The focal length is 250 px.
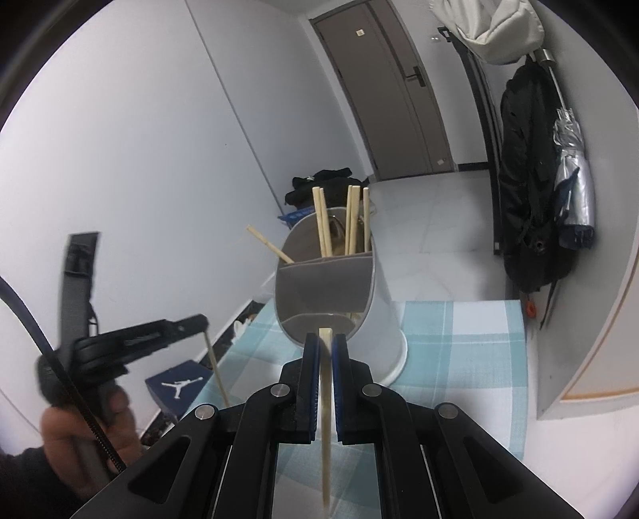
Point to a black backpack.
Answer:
(531, 192)

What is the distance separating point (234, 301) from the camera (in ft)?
3.792

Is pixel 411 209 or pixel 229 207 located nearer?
pixel 229 207

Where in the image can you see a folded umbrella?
[575, 176]

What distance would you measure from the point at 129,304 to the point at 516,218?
1196 millimetres

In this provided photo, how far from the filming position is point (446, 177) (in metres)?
1.927

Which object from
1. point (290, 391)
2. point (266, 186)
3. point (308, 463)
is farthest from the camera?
point (266, 186)

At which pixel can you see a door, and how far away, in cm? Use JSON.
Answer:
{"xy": [395, 88], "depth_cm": 172.9}

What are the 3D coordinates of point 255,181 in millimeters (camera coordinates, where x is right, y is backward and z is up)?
(-393, -1247, 531)

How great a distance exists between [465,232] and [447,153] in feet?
4.204

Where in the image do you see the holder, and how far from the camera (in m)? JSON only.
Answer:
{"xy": [328, 288], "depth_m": 0.248}

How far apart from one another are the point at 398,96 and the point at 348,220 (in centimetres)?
235.6

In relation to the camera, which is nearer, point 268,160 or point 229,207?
point 229,207

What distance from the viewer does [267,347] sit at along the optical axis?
381 millimetres

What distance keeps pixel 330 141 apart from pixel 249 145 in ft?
3.100

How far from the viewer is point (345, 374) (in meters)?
0.088

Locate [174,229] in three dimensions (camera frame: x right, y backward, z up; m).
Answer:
(-0.644, -0.892, 0.204)

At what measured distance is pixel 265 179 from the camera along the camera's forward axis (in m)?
1.316

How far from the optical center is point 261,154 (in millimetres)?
1278

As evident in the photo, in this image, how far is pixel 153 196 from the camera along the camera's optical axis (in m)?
0.795

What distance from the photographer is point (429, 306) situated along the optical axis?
324 mm
